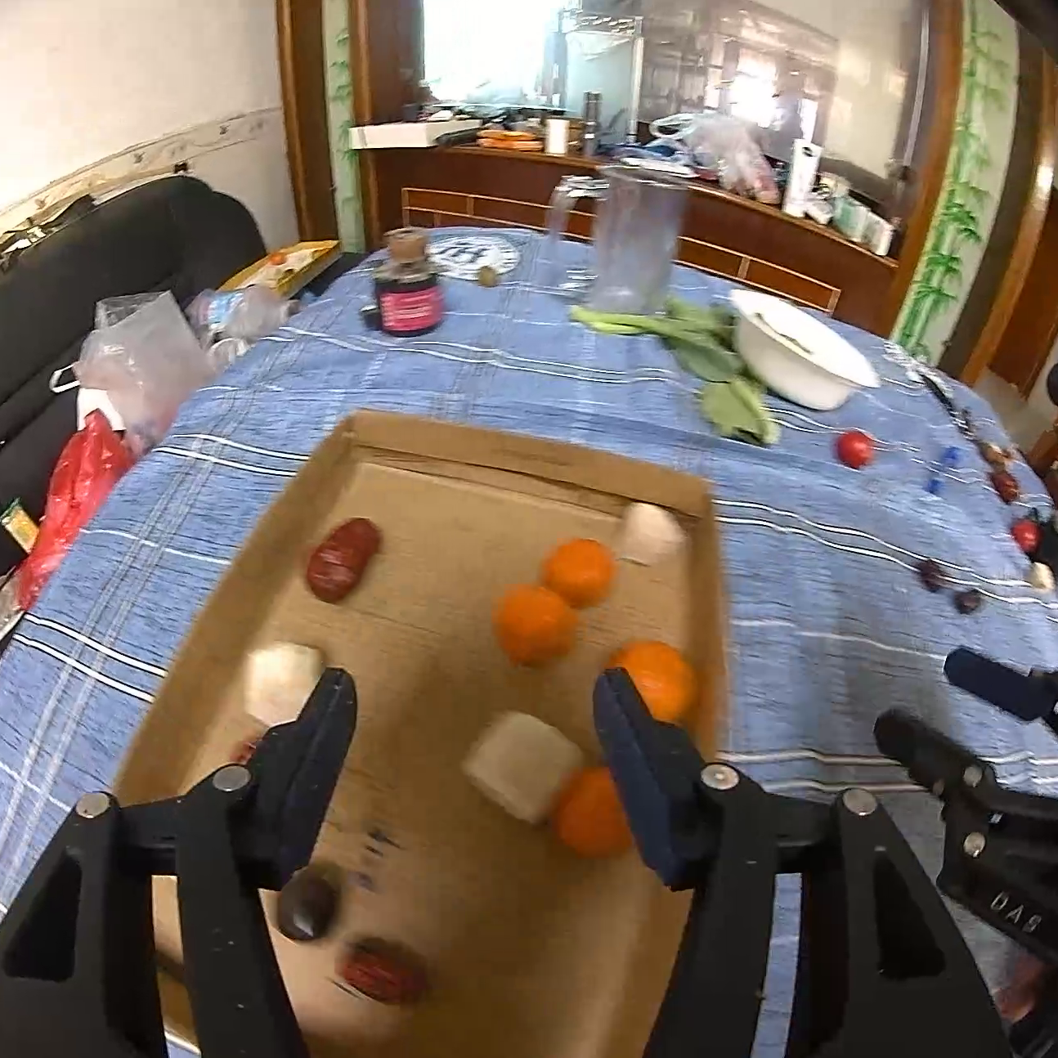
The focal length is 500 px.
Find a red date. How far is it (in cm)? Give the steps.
Pixel: (344, 560)
Opposite edges: (311, 594), (375, 525)
Apparent size = sqrt((375 - 311)^2 + (594 - 525)^2) = 94 px
True size ≈ 4.5 cm
Distance = focal length * true size / apparent size = 500 * 4.5 / 94 = 23.9 cm
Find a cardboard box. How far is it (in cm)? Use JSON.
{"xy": [520, 441], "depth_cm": 25.6}
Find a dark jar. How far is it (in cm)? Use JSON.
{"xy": [407, 286], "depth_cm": 36.4}
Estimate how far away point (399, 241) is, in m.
0.333
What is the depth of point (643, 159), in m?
0.757
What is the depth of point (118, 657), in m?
0.206
